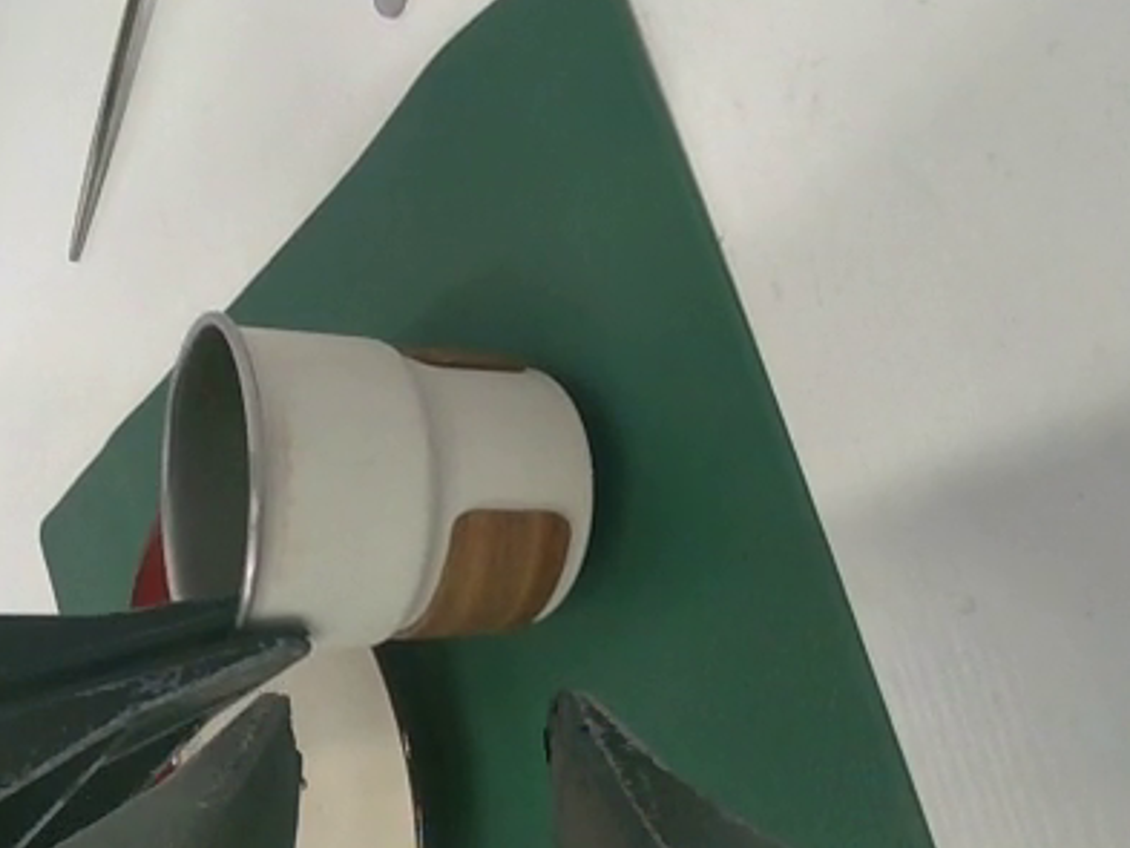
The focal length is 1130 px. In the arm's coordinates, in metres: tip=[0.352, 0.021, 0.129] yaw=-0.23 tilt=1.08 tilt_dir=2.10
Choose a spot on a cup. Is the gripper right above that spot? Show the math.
Cup: pixel (369, 492)
Where the gripper would land: (895, 603)
Gap right in the image ≈ -0.075 m
Gap up in the image ≈ 0.021 m
Image right, in the arm's axes = (cos(yaw), sin(yaw)) = (cos(-0.23), sin(-0.23)) = (0.974, -0.228)
Image up, in the arm's axes = (-sin(yaw), cos(yaw)) = (0.228, 0.974)
Move = gap right × image right + gap up × image up = -0.075 × (0.974, -0.228) + 0.021 × (0.228, 0.974) = (-0.068, 0.038) m
Target = tip + move = (0.352, 0.021) + (-0.068, 0.038) = (0.284, 0.059) m
Distance to move = √((-0.068)² + 0.038²) = 0.078 m
Lined up (within 0.02 m)? 0.078 ≥ 0.02, so no
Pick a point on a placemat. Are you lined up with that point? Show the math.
Placemat: pixel (524, 219)
Where the gripper would land: (895, 603)
Gap right in the image ≈ -0.105 m
Gap up in the image ≈ 0.083 m
Image right, in the arm's axes = (cos(yaw), sin(yaw)) = (cos(-0.23), sin(-0.23)) = (0.974, -0.228)
Image up, in the arm's axes = (-sin(yaw), cos(yaw)) = (0.228, 0.974)
Move = gap right × image right + gap up × image up = -0.105 × (0.974, -0.228) + 0.083 × (0.228, 0.974) = (-0.083, 0.105) m
Target = tip + move = (0.352, 0.021) + (-0.083, 0.105) = (0.269, 0.126) m
Distance to move = √((-0.083)² + 0.105²) = 0.134 m
Lined up (within 0.02 m)? 0.134 ≥ 0.02, so no
